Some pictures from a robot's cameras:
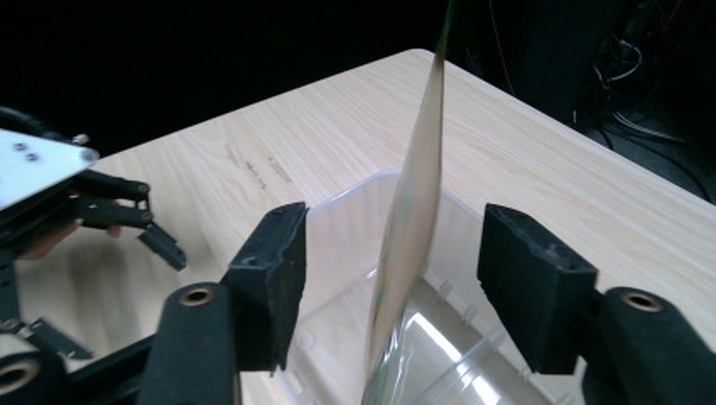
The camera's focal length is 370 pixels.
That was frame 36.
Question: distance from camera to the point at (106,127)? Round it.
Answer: 76 centimetres

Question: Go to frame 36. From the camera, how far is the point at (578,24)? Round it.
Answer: 109 centimetres

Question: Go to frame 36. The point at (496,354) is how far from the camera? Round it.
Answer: 25 centimetres

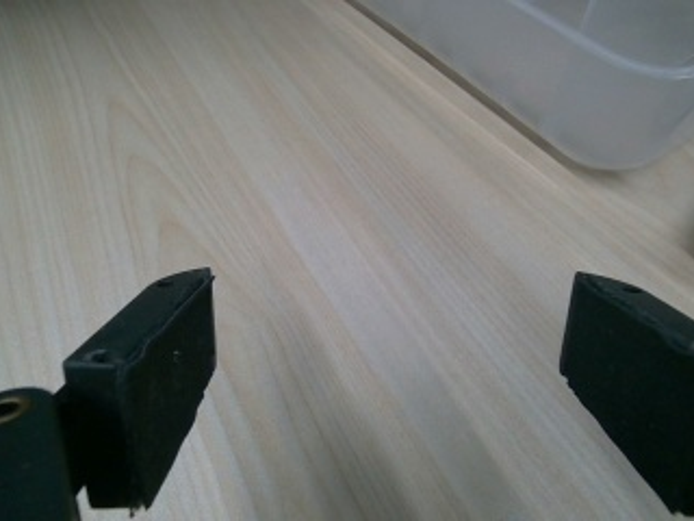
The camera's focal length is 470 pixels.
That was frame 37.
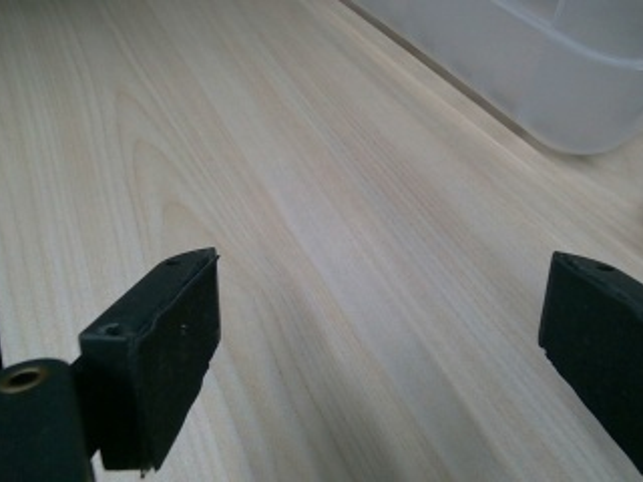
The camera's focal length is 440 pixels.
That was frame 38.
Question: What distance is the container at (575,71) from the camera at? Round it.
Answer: 14 centimetres

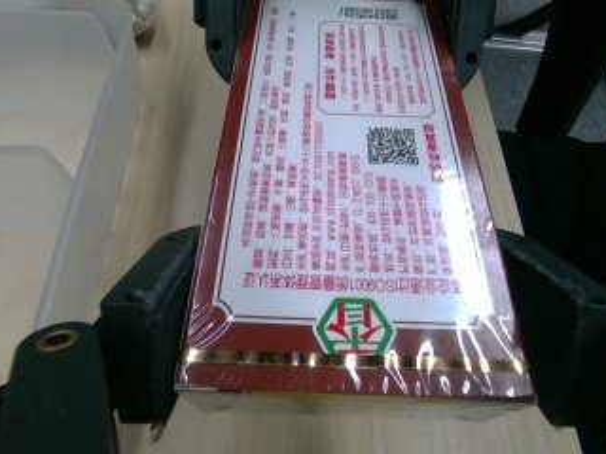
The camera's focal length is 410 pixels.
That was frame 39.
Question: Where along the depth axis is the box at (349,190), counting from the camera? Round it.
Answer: 9 centimetres

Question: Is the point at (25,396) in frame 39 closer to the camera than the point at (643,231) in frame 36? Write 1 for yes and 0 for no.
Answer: 1

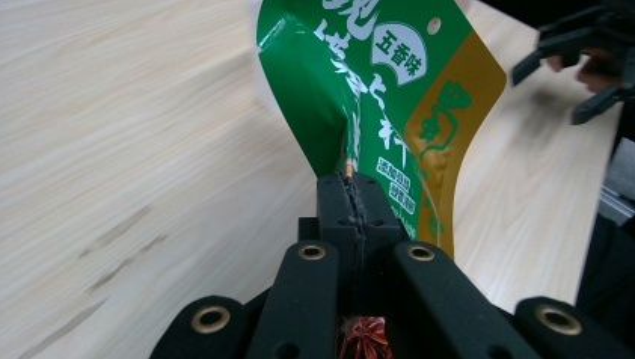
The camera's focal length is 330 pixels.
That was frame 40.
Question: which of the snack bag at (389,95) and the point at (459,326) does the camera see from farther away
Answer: The snack bag at (389,95)

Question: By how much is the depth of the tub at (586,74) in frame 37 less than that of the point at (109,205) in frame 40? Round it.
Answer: 9 centimetres

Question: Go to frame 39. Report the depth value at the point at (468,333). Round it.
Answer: 7 centimetres

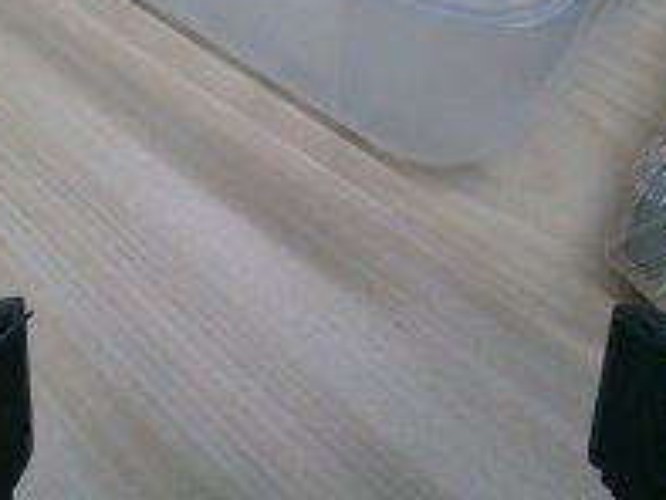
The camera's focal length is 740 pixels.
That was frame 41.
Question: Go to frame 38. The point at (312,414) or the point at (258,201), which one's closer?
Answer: The point at (312,414)

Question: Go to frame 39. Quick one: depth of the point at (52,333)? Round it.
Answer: 7 centimetres

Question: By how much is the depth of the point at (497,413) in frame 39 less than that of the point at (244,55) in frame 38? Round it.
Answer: 15 centimetres

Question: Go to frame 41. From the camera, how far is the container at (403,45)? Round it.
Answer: 13 centimetres

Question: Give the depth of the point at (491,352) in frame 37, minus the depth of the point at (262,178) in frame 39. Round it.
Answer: 5 centimetres

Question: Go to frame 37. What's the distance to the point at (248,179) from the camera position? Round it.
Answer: 19 centimetres

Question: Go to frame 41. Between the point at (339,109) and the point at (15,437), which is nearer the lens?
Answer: The point at (15,437)

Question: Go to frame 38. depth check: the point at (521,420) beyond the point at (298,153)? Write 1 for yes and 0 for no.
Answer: 0

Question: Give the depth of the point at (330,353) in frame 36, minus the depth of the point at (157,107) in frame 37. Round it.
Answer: 5 centimetres

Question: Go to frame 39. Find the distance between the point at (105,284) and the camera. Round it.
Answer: 19 centimetres

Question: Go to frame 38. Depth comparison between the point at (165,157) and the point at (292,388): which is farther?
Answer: The point at (165,157)

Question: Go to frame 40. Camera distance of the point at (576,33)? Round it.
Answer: 34 centimetres

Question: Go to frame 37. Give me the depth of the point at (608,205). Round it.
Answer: 17 centimetres

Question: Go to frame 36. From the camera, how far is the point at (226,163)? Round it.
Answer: 41 centimetres

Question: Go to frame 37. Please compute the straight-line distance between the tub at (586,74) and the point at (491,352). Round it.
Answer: 9 centimetres

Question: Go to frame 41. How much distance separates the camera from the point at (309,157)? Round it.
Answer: 17 centimetres

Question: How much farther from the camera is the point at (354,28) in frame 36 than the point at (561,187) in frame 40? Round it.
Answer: 67 centimetres

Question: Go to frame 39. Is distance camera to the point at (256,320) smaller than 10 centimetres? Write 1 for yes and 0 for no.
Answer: 1

